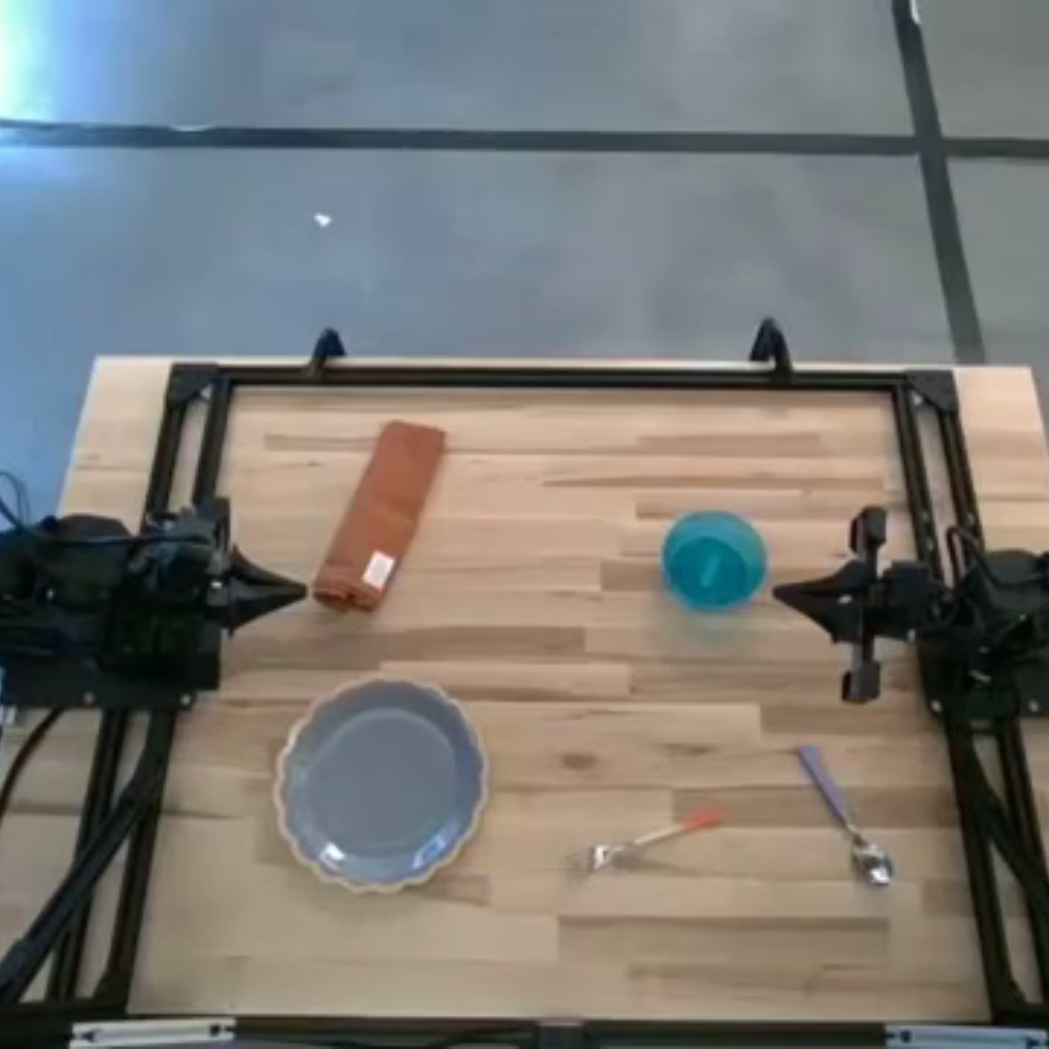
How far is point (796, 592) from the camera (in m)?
0.872
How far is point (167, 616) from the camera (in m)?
0.839
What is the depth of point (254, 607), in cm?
87.5
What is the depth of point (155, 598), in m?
0.826
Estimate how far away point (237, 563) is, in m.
0.863
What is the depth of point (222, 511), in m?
0.891
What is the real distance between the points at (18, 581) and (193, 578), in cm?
14.4
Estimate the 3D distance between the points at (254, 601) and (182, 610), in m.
0.063
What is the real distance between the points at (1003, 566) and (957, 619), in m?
0.079
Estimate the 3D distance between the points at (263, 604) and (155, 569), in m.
0.101
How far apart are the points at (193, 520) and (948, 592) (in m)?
0.683
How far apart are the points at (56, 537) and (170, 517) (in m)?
0.098
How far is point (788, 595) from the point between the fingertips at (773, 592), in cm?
1.5
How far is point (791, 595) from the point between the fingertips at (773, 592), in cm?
1.7
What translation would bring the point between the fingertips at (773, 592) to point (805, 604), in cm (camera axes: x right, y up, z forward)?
2.6, -1.0, -1.4
